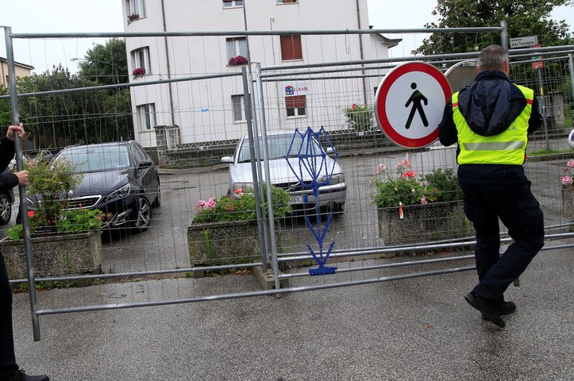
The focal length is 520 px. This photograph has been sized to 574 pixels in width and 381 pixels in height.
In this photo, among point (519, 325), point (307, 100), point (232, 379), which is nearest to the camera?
point (232, 379)

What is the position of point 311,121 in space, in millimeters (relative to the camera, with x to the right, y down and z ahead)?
(227, -645, 4887)

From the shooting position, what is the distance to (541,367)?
11.2 ft

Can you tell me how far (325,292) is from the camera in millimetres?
5082

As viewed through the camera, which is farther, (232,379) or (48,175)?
(48,175)

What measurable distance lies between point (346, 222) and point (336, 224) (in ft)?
0.37

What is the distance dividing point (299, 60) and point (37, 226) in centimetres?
458

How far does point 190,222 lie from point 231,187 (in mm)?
622

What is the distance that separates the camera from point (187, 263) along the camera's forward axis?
6.33 m

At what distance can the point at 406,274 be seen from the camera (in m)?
5.26

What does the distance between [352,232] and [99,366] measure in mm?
2920

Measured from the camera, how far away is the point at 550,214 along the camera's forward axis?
7.29 meters

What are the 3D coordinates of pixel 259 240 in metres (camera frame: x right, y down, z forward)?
(-0.31, 0.55, 5.69)

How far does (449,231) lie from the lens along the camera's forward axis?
236 inches

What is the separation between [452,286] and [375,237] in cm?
101

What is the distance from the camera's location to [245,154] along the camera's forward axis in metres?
5.35

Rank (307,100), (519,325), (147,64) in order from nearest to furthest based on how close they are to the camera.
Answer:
1. (519,325)
2. (307,100)
3. (147,64)

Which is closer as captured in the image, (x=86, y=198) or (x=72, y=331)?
(x=72, y=331)

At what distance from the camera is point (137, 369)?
3.61m

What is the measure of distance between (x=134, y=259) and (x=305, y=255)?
2.04 m

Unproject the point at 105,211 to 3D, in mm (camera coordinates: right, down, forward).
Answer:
(-1908, 222, 5375)

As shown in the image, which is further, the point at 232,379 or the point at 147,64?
the point at 147,64

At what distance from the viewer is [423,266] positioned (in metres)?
5.81
